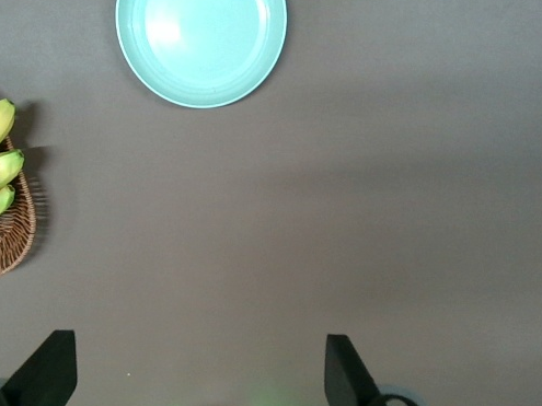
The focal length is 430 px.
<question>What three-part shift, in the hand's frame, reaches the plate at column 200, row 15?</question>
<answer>left 2.3 cm, up 25.1 cm, forward 36.8 cm</answer>
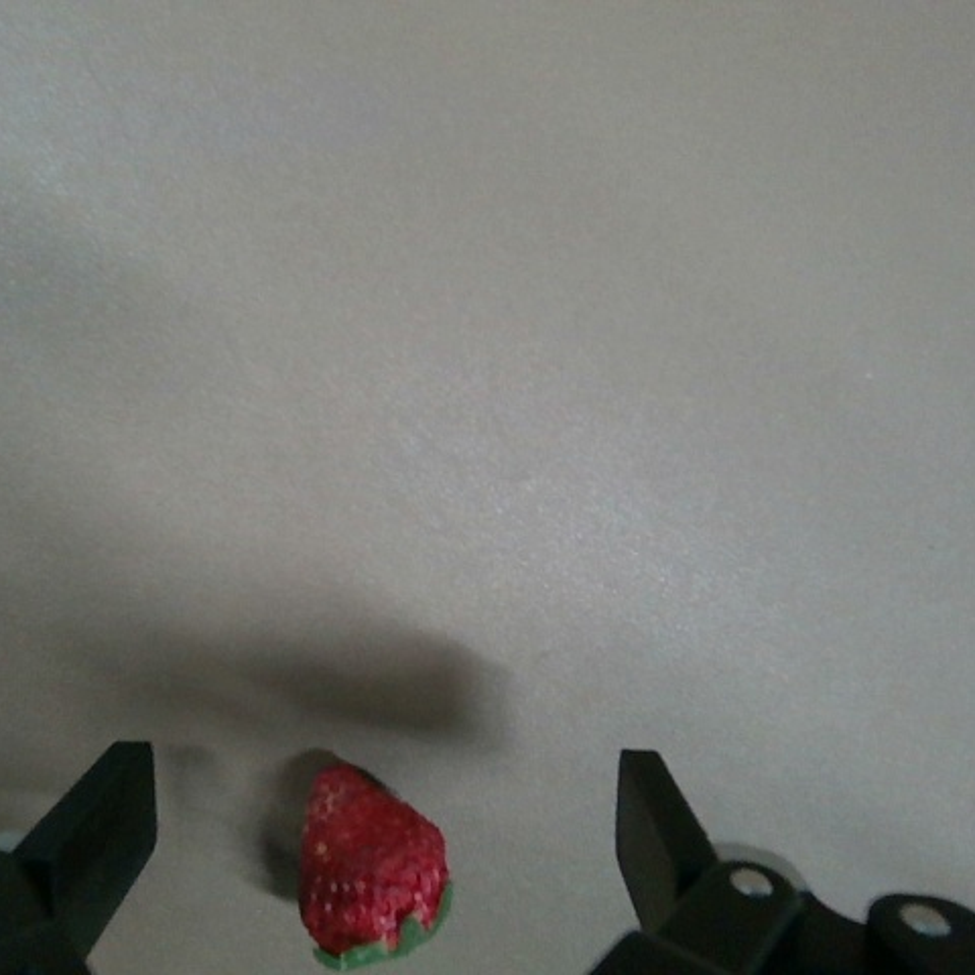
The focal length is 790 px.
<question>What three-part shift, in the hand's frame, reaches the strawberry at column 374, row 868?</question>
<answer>left 0.1 cm, down 0.7 cm, back 1.6 cm</answer>
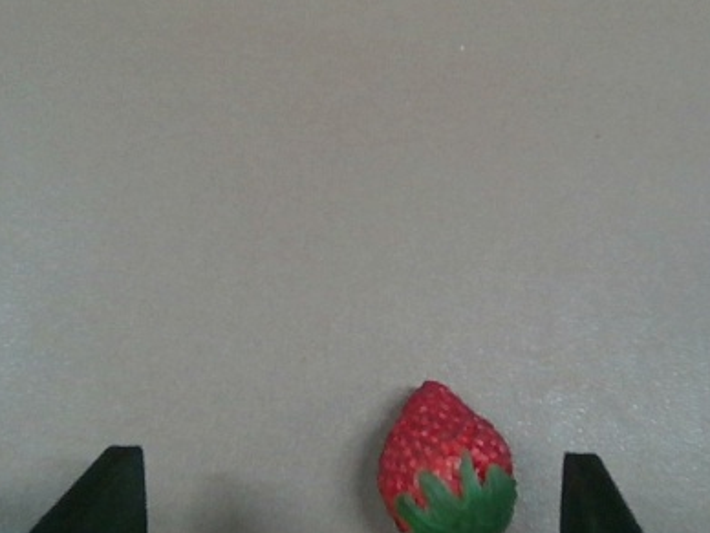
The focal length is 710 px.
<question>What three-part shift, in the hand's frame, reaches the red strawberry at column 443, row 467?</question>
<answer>right 2.0 cm, up 1.1 cm, back 1.2 cm</answer>
